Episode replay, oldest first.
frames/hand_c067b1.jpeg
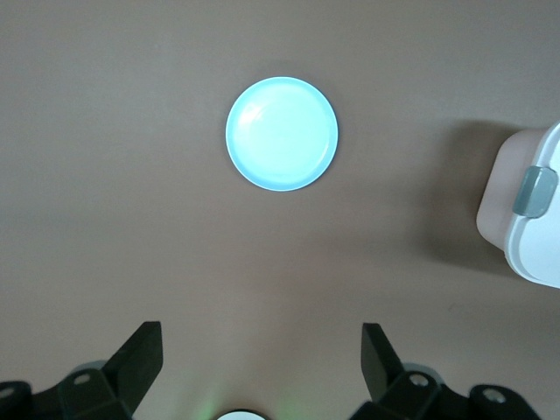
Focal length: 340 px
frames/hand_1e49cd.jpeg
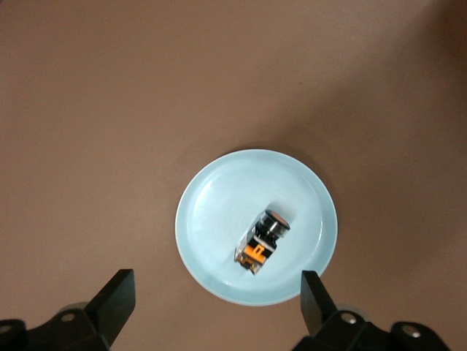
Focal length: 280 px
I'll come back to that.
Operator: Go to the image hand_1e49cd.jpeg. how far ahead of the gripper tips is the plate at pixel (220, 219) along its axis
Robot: 6.7 inches
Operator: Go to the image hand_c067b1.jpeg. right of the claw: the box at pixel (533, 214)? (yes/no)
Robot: yes
